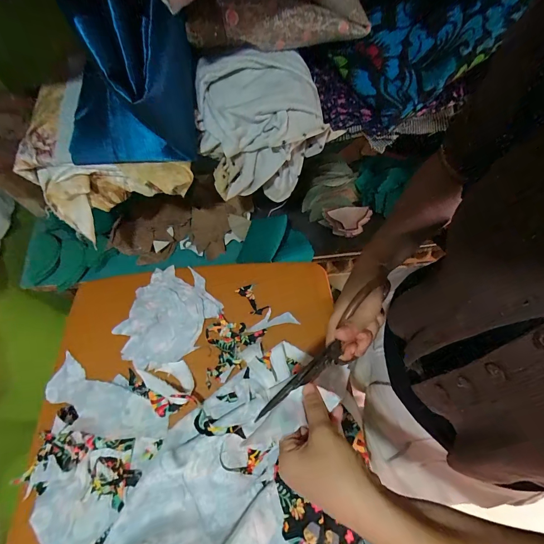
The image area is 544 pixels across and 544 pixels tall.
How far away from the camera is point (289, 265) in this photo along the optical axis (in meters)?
0.58

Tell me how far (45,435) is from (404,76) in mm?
728

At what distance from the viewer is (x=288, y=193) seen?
0.53m

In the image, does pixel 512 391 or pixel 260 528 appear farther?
pixel 260 528

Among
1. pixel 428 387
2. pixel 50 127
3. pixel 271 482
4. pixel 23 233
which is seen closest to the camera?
pixel 428 387

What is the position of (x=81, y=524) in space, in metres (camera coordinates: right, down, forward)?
(-0.255, 0.338, 0.418)

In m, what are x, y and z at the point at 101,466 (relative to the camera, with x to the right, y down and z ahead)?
(-0.244, 0.279, 0.447)

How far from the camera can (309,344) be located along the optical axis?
51.1 cm

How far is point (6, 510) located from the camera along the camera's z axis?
68.0 cm

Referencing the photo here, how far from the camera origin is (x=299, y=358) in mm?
498

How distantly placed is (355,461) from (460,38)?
508mm

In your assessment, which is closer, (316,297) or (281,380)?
(281,380)

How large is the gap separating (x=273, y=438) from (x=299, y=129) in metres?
0.40

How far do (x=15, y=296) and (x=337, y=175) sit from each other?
0.83m

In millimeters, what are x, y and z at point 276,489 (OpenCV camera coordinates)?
(5, 281, 403)

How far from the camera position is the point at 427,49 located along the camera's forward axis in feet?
1.37

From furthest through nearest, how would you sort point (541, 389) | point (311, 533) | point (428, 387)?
point (311, 533)
point (428, 387)
point (541, 389)

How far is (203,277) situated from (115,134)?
0.862 ft

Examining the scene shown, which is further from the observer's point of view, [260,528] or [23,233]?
[23,233]

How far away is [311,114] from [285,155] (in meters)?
0.07

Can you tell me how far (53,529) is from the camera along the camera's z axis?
41.1cm

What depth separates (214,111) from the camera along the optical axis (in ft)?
1.45

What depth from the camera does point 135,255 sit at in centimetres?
72.0
